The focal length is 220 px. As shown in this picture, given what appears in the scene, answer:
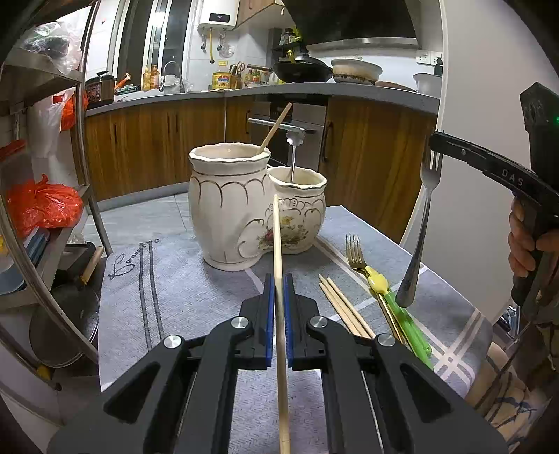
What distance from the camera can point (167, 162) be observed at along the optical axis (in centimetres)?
138.9

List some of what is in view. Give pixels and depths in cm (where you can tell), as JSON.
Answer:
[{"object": "cream ceramic double holder", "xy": [227, 209], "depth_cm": 19.5}, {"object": "low pot", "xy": [300, 213], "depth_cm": 24.4}, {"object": "wooden chopstick", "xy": [277, 237], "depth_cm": 15.4}, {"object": "flower-ended spoon", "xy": [293, 153], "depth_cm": 29.6}, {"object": "grey cloth", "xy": [168, 286], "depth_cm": 21.1}, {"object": "silver fork", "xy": [419, 237]}]

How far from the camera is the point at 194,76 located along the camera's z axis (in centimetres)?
153.6

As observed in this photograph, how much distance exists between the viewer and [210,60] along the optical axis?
1.508 m

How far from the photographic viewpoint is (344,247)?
0.308 m

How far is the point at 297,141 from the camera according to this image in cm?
29.3

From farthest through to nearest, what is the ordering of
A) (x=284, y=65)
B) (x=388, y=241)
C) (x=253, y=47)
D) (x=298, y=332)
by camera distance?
(x=253, y=47) → (x=284, y=65) → (x=388, y=241) → (x=298, y=332)

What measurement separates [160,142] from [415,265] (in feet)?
5.272

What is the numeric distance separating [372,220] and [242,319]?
61.9 cm

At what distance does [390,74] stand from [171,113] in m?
1.414

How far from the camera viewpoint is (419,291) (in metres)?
0.232

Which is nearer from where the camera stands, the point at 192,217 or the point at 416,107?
the point at 192,217

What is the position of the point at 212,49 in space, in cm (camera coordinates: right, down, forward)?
(-61.9, -171.4, 144.4)

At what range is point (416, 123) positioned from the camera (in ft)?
1.330

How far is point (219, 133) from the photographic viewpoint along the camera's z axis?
58.89 inches

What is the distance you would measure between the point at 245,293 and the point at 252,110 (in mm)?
1146

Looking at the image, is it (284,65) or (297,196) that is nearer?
(297,196)

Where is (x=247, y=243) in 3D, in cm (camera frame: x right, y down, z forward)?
(-3.1, 1.5, 22.4)
